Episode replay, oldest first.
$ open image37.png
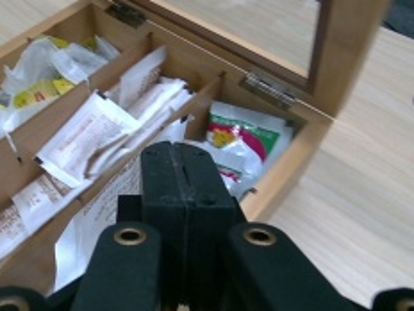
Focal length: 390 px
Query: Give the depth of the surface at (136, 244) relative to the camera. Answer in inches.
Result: 2.8 inches
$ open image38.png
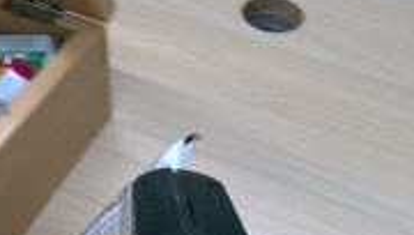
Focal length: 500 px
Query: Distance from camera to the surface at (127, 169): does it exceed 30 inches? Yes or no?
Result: no
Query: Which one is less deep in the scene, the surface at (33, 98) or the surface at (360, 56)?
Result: the surface at (33, 98)
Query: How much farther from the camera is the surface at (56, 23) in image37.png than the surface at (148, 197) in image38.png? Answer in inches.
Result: 8.0 inches
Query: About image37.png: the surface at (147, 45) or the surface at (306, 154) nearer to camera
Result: the surface at (306, 154)
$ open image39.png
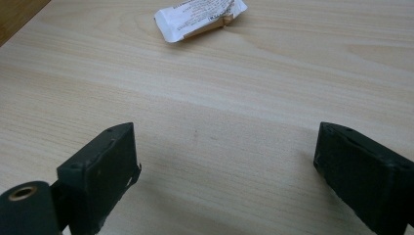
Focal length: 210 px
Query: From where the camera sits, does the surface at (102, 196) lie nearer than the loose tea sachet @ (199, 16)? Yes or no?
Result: yes
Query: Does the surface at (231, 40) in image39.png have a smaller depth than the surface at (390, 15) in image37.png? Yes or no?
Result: yes
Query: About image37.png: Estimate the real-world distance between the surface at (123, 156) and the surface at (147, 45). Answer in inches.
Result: 4.1 inches
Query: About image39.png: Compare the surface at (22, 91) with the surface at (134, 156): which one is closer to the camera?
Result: the surface at (134, 156)
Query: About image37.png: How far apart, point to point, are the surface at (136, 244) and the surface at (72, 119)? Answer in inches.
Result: 8.9 inches
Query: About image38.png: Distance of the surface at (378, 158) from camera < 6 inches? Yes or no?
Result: no
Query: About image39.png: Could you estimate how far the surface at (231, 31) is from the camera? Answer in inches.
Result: 6.0 inches
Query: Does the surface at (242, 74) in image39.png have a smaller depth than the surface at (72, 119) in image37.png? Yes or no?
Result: yes
